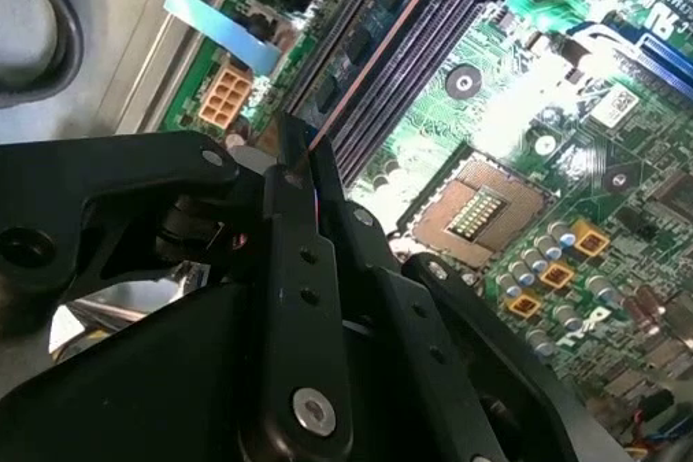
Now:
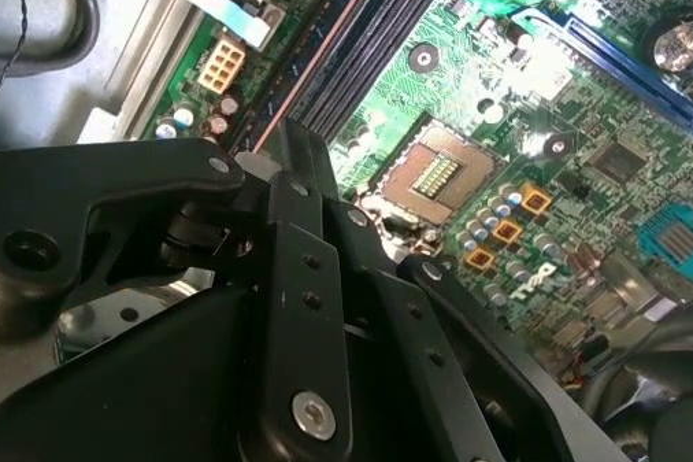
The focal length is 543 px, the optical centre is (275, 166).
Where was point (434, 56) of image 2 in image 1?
[476, 80]
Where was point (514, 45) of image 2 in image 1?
[571, 66]
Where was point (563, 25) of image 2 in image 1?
[635, 42]
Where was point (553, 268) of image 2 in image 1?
[608, 312]
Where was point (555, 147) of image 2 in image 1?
[615, 180]
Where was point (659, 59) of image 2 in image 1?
out of view
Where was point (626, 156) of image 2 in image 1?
out of view
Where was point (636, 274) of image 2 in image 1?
out of view
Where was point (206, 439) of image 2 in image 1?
on the gripper
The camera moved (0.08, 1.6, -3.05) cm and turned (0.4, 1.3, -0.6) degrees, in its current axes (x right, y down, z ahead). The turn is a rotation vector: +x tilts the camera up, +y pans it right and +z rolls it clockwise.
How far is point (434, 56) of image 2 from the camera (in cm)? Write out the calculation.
In image 1: (476, 80)
Lens distortion: small
Corrected for the turn = (476, 80) rotated by (-0.4, -1.3, 0.6) degrees = (463, 87)
Shift in y = 87 - 56 = 31 px
Pixels from centre = 87 - 166 = -79 px
Depth = (focal length * move down - pixels from centre * move ahead) / shift = (543 * 1.6 - (-79) * (-3.05)) / 31 = (868.8 - 240.95) / 31 = 627.85 / 31 = 20.3 cm
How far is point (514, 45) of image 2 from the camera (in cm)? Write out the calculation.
In image 1: (571, 66)
Lens distortion: small
Corrected for the turn = (571, 66) rotated by (-0.4, -1.3, 0.6) degrees = (556, 74)
Shift in x = 556 - 514 = 42 px
Pixels from centre = 556 - 275 = 281 px
Depth = (focal length * move right - pixels from centre * move ahead) / shift = (543 * 0.08 - 281 * (-3.05)) / 42 = (43.44 - (-857.05)) / 42 = 900.49 / 42 = 21.4 cm
